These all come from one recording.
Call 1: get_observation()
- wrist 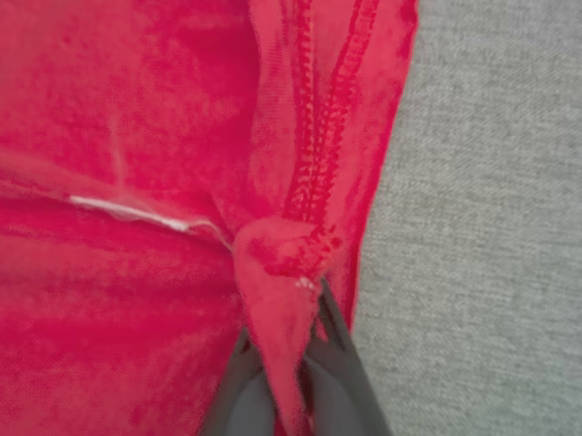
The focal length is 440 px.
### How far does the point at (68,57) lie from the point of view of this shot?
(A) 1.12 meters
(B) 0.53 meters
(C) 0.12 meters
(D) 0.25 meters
(C)

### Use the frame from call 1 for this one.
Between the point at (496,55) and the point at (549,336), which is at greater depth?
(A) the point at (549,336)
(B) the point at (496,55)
(B)

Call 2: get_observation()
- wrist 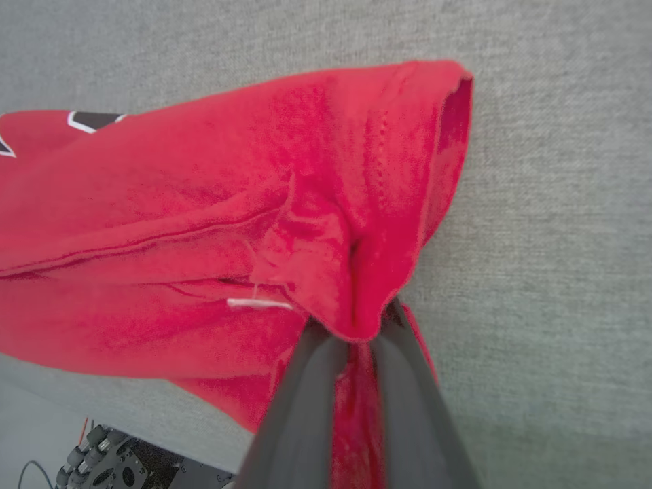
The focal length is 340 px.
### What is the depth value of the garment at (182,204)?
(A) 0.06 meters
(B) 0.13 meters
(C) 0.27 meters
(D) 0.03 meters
(B)

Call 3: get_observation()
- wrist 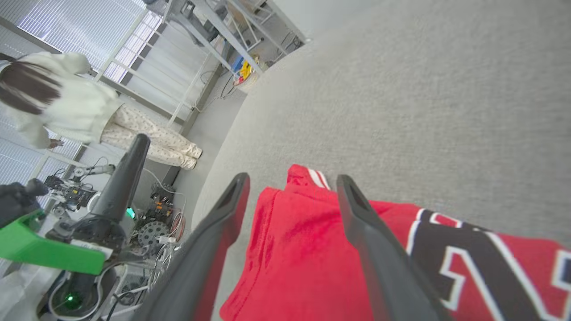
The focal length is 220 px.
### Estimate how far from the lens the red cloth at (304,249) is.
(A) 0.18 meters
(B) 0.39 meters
(A)

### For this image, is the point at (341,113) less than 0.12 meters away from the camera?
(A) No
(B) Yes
(A)

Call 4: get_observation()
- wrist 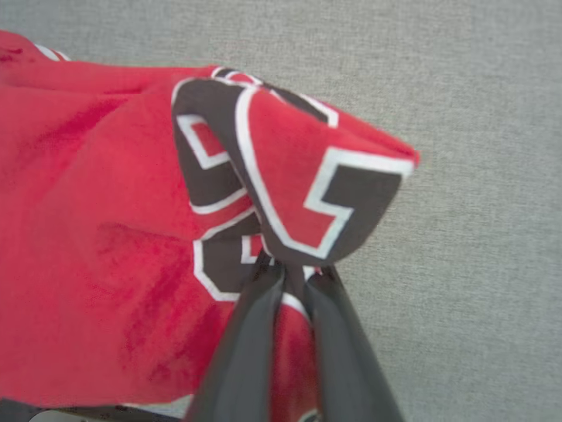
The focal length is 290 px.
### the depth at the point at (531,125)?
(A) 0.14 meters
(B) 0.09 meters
(A)

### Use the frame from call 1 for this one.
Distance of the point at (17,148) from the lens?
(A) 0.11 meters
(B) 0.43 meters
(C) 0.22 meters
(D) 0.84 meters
(A)

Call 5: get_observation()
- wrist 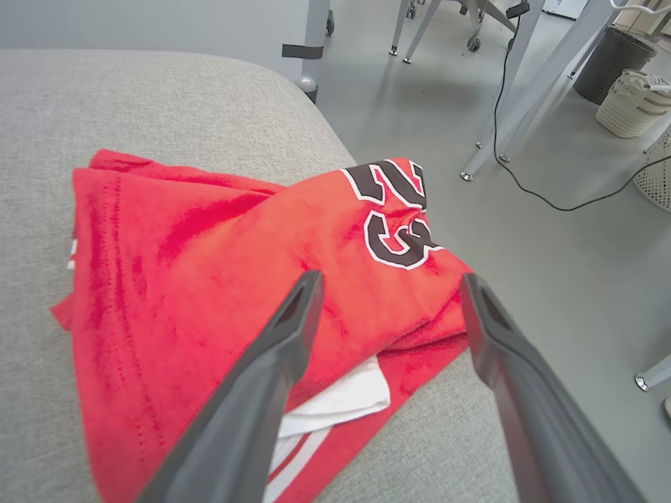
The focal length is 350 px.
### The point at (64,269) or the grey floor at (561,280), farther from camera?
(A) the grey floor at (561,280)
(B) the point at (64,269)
(A)

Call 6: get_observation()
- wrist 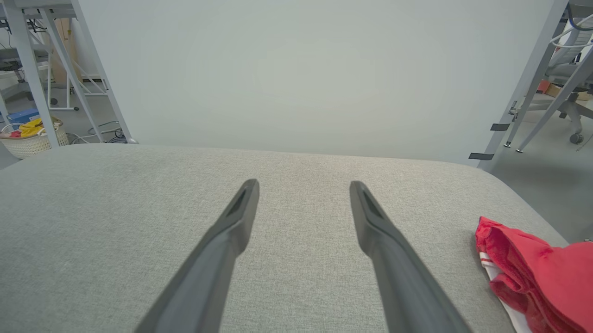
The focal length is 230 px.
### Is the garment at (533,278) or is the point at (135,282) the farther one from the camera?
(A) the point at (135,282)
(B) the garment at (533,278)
(A)

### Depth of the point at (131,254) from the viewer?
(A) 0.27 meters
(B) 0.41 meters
(A)

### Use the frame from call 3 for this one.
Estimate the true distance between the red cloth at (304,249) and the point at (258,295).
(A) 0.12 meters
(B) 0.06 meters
(B)

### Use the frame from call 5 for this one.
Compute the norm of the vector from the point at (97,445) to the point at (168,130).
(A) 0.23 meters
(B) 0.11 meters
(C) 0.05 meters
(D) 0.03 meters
(A)

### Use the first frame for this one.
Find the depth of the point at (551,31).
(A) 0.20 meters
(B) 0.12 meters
(B)

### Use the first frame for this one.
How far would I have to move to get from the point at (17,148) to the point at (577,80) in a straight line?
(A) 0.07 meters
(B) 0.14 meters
(B)

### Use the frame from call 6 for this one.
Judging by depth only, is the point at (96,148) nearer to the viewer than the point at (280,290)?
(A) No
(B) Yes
(A)

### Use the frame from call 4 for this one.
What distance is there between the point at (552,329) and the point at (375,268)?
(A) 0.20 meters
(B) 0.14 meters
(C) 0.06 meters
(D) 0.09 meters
(D)

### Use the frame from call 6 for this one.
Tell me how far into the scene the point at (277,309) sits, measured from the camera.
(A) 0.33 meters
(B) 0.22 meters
(B)

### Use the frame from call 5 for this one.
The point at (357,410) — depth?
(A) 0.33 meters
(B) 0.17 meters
(B)

